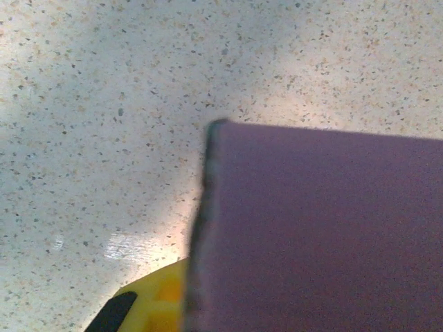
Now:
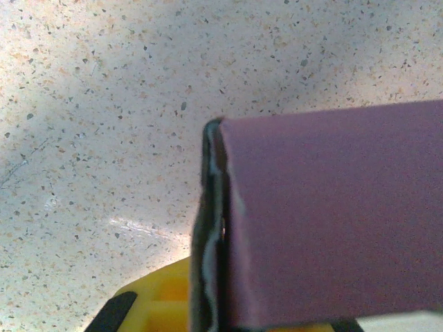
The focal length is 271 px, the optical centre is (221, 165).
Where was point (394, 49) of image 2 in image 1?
[308, 23]
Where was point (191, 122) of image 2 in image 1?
[131, 126]
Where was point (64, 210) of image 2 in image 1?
[31, 228]
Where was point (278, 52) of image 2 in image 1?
[197, 46]
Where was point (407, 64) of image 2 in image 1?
[324, 35]
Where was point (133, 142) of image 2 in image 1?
[81, 154]
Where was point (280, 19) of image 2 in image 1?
[192, 16]
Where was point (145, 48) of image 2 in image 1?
[73, 65]
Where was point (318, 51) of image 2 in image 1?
[235, 38]
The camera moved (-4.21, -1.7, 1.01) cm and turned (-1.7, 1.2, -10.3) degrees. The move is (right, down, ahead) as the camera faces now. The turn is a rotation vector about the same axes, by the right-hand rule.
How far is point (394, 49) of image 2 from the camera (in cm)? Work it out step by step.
Match in image 1: (308, 23)
Lens distortion: small
Corrected for the turn = (308, 23) rotated by (1.7, -1.2, 10.3) degrees = (328, 31)
Disparity in x = 328 − 394 = -66 px
Pixels from centre = 328 − 221 = 107 px
Depth = (focal length × move right − pixels from centre × move ahead) / disparity = (271 × (-4.21) − 107 × 1.01) / (-66) = (-1140.91 − 108.07) / (-66) = -1248.98 / (-66) = 18.9 cm
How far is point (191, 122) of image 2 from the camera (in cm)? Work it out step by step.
Match in image 1: (131, 126)
Lens distortion: small
Corrected for the turn = (131, 126) rotated by (1.7, -1.2, 10.3) degrees = (133, 101)
Disparity in x = 133 − 191 = -58 px
Pixels from centre = 133 − 221 = -88 px
Depth = (focal length × move right − pixels from centre × move ahead) / disparity = (271 × (-4.21) − (-88) × 1.01) / (-58) = (-1140.91 − (-88.88)) / (-58) = -1052.03 / (-58) = 18.1 cm
